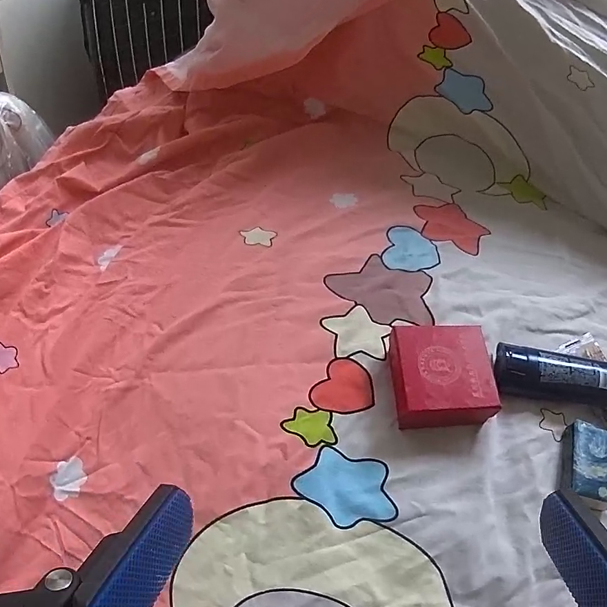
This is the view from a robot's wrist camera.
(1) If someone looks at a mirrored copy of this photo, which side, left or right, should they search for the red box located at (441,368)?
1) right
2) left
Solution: 2) left
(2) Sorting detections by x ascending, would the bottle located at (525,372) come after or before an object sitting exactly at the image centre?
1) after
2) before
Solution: 1) after
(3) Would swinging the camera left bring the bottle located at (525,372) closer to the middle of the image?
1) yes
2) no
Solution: 2) no
